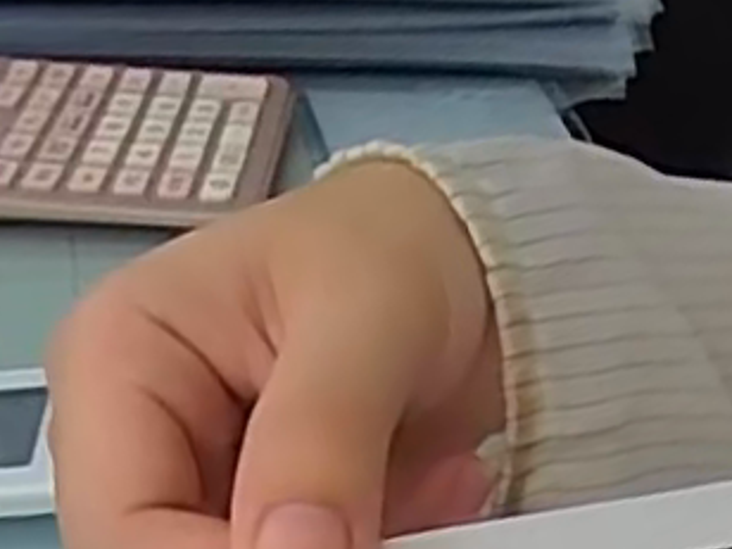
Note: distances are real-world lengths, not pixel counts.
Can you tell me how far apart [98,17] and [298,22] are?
8.1 centimetres

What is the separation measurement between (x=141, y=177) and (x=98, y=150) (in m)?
0.024

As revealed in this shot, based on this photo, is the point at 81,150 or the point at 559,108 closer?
the point at 81,150

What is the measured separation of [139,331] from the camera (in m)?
0.232

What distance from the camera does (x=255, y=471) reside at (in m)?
0.205

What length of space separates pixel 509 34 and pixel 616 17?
1.81 inches

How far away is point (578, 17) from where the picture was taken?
0.611m

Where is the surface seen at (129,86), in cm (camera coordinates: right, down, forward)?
(-9.1, -7.3, 57.8)

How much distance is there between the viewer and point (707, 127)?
133.6 centimetres

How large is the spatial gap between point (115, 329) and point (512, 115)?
0.387 metres

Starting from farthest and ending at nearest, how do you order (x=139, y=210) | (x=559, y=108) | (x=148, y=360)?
(x=559, y=108) > (x=139, y=210) > (x=148, y=360)

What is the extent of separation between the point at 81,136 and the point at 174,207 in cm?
5.6

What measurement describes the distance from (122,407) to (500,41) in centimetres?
41.4

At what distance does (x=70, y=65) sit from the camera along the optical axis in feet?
1.932

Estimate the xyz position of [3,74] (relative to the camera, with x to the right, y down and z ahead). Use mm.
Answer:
(-141, -78, 587)

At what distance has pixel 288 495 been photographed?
20.1cm

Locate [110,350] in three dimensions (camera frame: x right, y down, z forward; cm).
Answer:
(-3.9, 1.2, 23.0)

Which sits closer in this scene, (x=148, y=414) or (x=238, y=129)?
(x=148, y=414)

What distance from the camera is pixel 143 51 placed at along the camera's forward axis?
23.88 inches

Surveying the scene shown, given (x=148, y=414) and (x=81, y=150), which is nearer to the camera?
(x=148, y=414)

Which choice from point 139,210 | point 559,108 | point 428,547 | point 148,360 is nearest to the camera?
point 428,547

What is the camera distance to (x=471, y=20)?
2.002 ft

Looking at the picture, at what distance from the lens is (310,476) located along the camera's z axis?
202 mm
